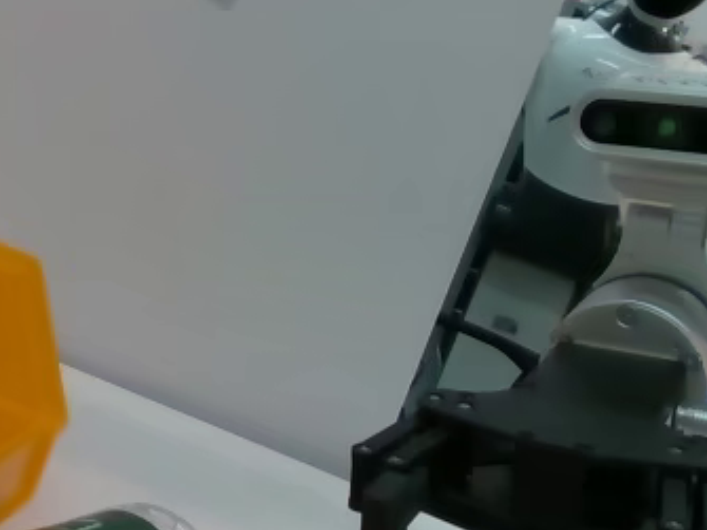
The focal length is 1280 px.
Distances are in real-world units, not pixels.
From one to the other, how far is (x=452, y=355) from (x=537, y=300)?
19.6 centimetres

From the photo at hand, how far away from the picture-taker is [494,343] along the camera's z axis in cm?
205.4

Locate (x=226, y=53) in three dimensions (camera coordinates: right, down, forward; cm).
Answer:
(-7.8, -13.1, 79.1)

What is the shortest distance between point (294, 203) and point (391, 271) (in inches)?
2.90

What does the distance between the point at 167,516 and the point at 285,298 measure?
34.3 cm

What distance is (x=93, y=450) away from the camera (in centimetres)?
68.5

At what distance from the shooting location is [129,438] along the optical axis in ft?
2.38

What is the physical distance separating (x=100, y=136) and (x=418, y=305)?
8.92 inches

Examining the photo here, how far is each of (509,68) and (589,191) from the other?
1.59 metres

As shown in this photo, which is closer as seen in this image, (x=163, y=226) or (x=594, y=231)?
(x=163, y=226)

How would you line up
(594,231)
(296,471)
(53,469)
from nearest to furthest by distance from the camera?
(53,469)
(296,471)
(594,231)

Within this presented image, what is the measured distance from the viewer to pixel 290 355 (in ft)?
2.66

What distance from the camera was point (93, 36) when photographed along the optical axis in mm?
793

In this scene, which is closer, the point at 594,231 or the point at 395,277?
the point at 395,277

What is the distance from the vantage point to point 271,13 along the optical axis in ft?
2.58

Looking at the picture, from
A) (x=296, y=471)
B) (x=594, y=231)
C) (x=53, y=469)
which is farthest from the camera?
(x=594, y=231)

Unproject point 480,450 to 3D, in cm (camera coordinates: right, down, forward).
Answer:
(3.7, 5.5, 38.5)

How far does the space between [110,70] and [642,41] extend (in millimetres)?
1613

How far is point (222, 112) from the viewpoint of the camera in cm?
79.5

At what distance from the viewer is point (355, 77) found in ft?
2.59

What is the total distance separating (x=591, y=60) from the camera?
2270mm

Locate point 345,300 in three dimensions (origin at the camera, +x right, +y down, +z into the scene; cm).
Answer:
(-0.5, 2.3, 80.7)

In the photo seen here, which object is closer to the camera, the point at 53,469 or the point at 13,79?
the point at 53,469
